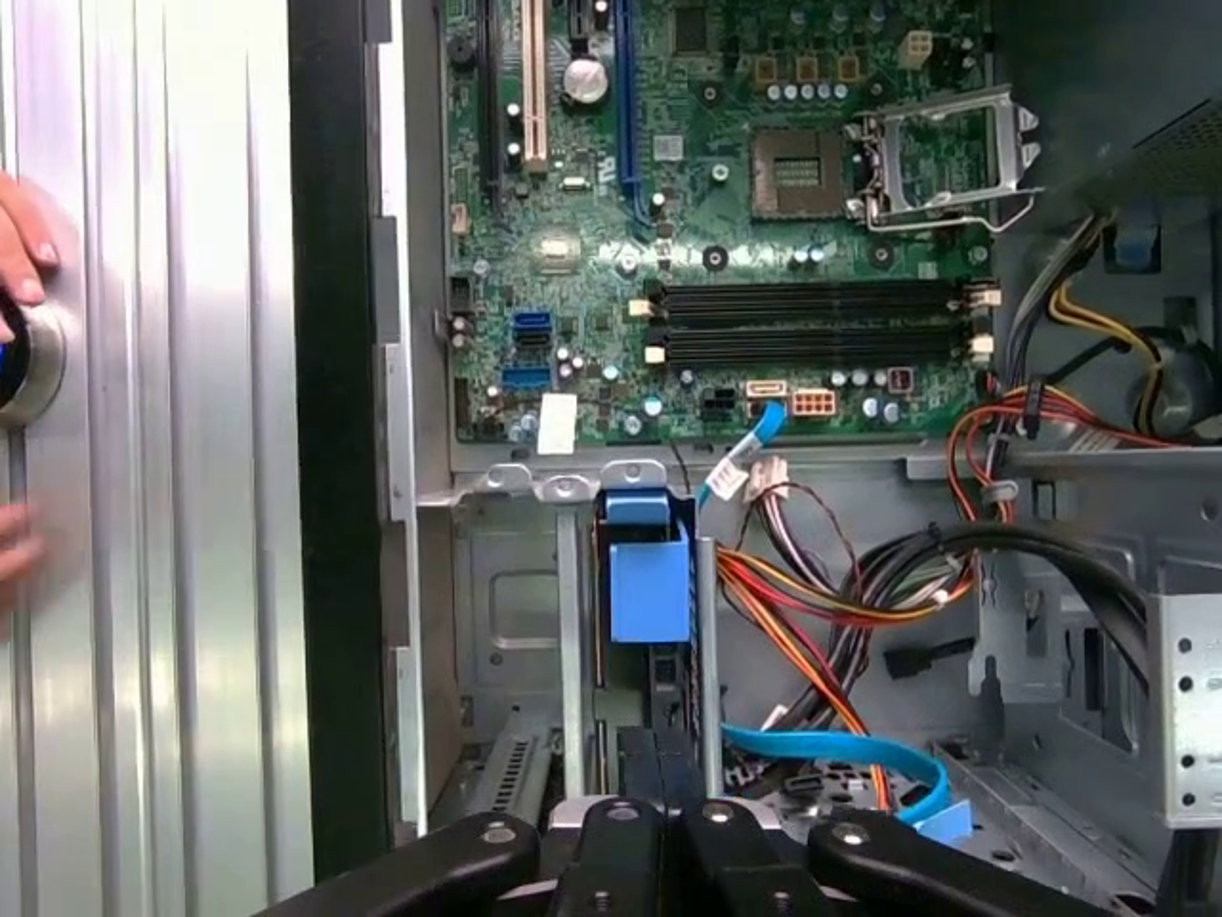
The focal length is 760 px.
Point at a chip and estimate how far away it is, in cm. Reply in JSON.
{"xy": [795, 163], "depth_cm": 33.9}
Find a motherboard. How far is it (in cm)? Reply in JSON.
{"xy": [669, 256], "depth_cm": 34.0}
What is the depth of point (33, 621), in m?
0.361
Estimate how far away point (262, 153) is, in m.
0.359
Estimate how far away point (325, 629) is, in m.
0.184
